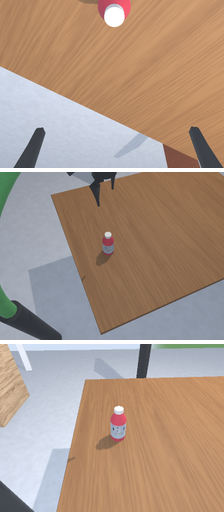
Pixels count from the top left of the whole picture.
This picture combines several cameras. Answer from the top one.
Query: Is the fingertip distance to the bottle shorter than 100 millimeters?
(A) Yes
(B) No
Result: B
